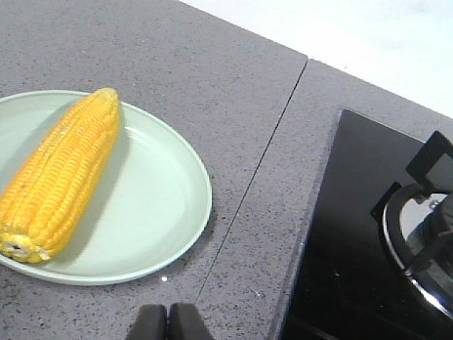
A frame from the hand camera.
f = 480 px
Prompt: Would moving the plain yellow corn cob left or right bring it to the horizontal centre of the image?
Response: right

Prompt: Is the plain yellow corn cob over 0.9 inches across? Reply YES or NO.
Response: YES

